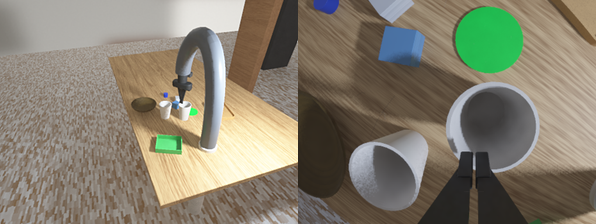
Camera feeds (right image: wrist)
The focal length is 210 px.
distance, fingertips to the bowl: 30.1cm
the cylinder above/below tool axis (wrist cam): up 16.4cm
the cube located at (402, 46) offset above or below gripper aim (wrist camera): up 9.0cm
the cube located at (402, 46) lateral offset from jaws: left 8.0cm
